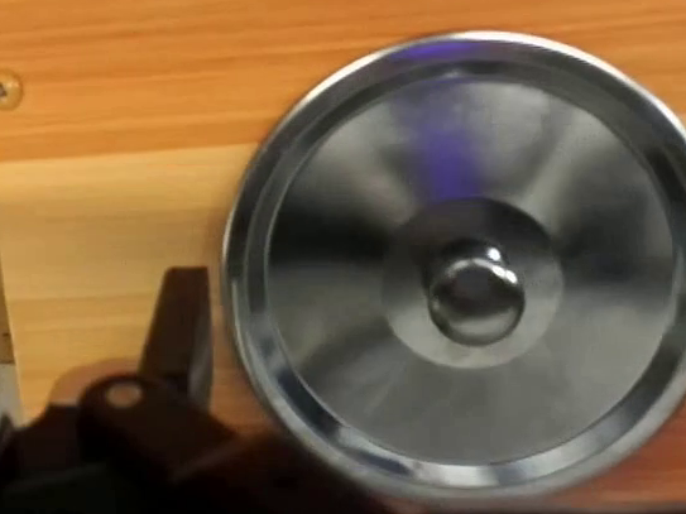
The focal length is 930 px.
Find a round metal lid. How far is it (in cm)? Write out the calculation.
Pixel: (474, 236)
Edge pixels: (467, 33), (480, 495)
Apparent size = √((480 − 467)² + (495 − 33)²) = 462 px
Physical size ≈ 9.6 cm
Distance = focal length × physical size / apparent size = 930 × 9.6 / 462 = 19.3 cm
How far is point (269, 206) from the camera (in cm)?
18.6
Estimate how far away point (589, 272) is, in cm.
18.4
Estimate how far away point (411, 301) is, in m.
0.188
